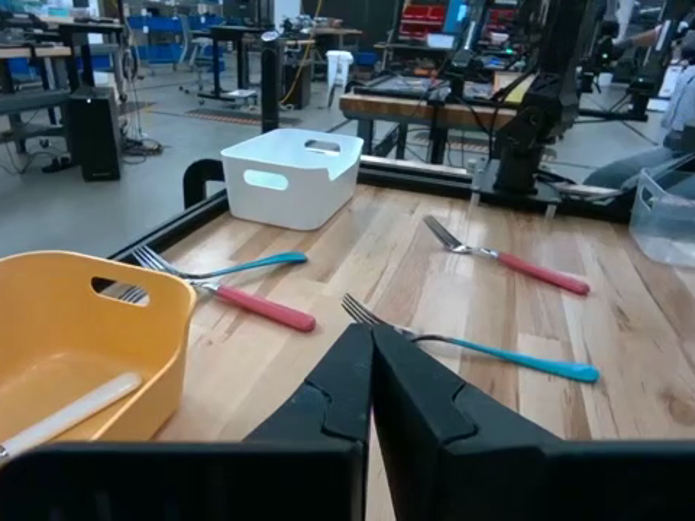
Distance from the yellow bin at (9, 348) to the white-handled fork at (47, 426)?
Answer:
I'd say 6.9 cm.
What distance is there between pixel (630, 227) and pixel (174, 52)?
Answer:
Approximately 518.8 cm.
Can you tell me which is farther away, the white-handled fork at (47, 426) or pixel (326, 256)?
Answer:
My answer is pixel (326, 256).
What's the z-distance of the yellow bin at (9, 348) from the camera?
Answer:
Around 29.7 cm.
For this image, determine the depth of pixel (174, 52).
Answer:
I'd say 481.6 cm.
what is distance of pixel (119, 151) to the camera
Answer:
It's roughly 340.7 cm from the lens.
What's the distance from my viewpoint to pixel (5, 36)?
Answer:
I'd say 301.2 cm.
